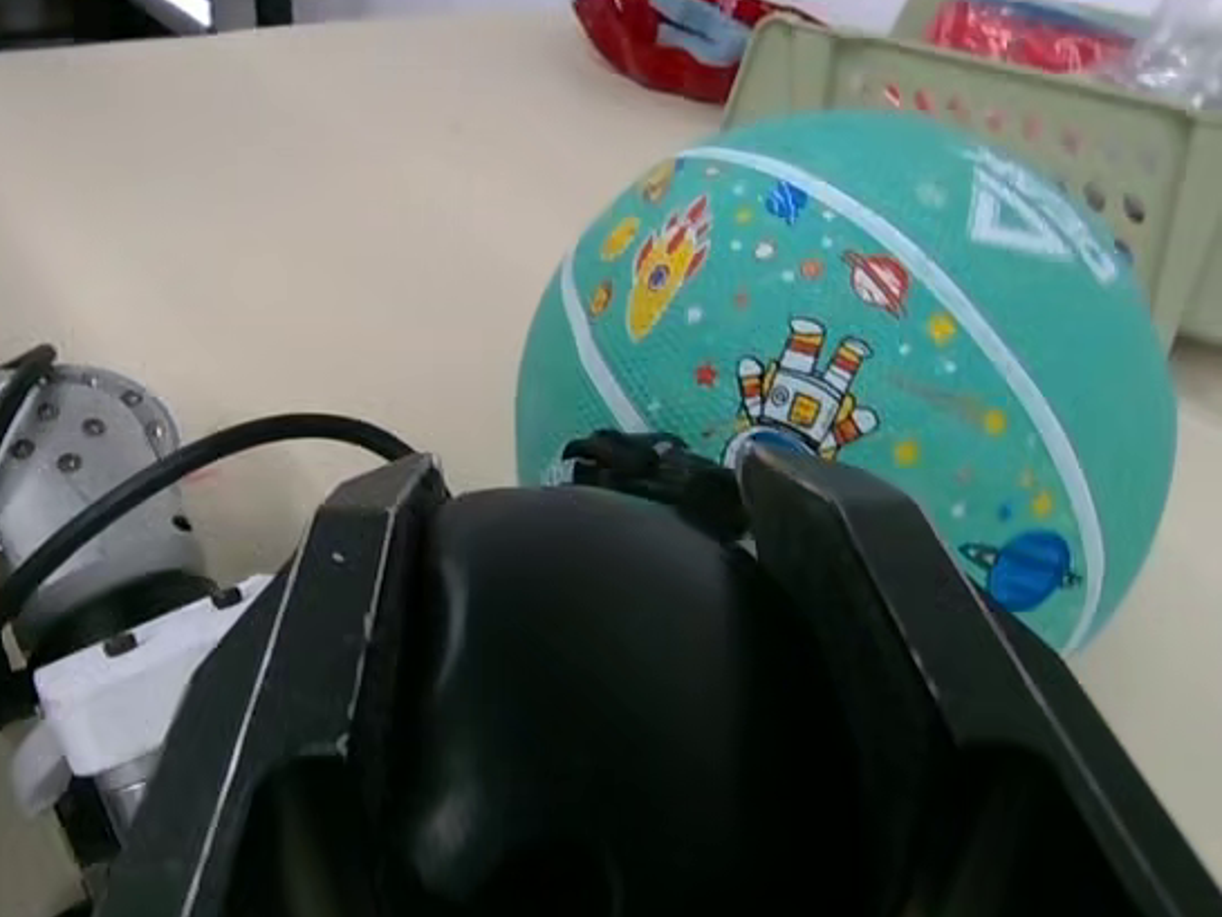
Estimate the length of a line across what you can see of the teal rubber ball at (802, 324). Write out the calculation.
Physical span ≈ 15.1 cm
Opposite edges: (572, 253), (1174, 440)
Span in pixels = √((1174 - 572)² + (440 - 253)²) = 630 px
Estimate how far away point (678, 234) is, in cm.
20.7
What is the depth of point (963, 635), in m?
0.060
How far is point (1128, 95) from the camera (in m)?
0.421
